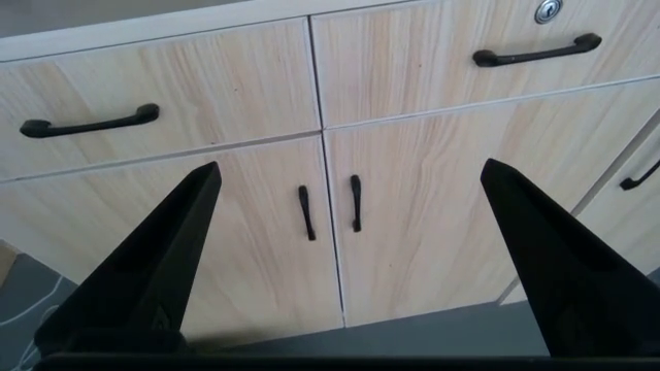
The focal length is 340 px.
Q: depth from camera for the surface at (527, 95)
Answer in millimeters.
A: 424 mm
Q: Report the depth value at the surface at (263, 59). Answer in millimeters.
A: 327 mm
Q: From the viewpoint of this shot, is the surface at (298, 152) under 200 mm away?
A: no
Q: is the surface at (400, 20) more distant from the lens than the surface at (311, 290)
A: no
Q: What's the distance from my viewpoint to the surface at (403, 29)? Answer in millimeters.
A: 336 mm
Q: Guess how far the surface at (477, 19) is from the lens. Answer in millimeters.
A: 343 mm
